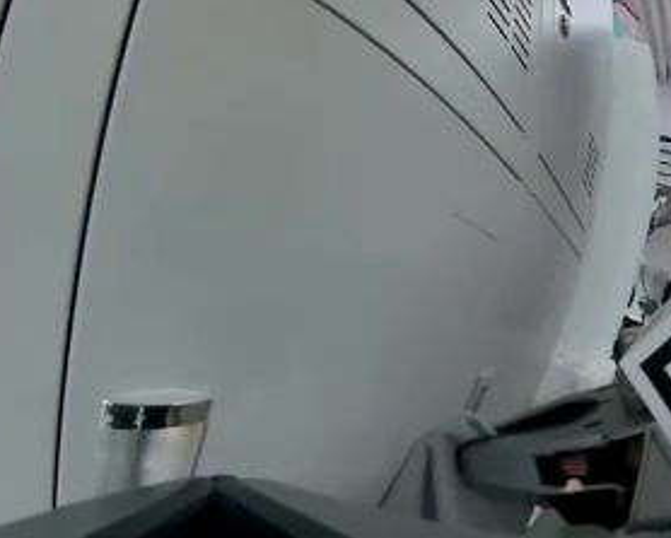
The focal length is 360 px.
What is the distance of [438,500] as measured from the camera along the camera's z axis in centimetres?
22.7

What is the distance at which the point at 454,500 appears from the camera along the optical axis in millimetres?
224

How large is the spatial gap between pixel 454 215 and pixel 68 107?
0.19m

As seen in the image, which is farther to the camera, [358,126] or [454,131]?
[454,131]

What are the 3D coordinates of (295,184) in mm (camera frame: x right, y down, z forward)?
(-13, -29, 127)

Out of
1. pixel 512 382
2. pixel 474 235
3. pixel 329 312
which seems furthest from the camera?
pixel 512 382

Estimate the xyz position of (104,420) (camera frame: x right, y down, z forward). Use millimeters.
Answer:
(-71, 49, 93)

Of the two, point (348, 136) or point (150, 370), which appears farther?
point (348, 136)

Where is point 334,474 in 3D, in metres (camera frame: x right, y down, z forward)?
(0.005, 0.118, 0.198)

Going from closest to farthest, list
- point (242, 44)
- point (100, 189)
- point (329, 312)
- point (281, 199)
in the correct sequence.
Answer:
1. point (100, 189)
2. point (242, 44)
3. point (281, 199)
4. point (329, 312)

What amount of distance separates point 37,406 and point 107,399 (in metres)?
0.02

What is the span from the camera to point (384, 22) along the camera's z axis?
0.464 ft

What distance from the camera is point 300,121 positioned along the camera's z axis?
12.2 cm

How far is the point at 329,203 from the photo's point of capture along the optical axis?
0.459 feet

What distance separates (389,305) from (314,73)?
0.361 ft

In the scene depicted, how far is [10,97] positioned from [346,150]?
0.11 m

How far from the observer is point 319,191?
0.14m

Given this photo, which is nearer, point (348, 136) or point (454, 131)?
point (348, 136)

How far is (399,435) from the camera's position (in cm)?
23.9

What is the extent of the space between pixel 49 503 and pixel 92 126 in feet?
0.41

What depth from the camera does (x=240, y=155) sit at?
0.11m

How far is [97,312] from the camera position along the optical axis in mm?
86

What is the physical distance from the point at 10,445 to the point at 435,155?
211 mm
